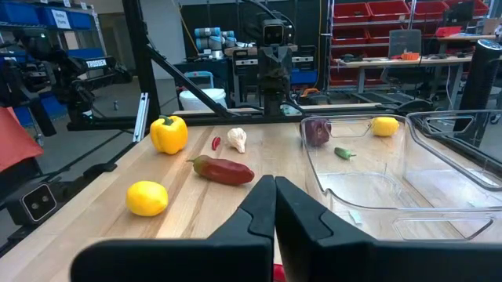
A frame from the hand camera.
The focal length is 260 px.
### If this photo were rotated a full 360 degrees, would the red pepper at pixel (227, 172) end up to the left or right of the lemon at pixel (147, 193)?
right

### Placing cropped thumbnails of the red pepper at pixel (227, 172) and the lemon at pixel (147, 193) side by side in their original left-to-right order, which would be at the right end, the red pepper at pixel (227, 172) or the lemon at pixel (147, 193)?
the red pepper

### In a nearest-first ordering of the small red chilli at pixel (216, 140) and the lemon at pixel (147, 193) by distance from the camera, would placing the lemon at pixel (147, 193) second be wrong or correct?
wrong

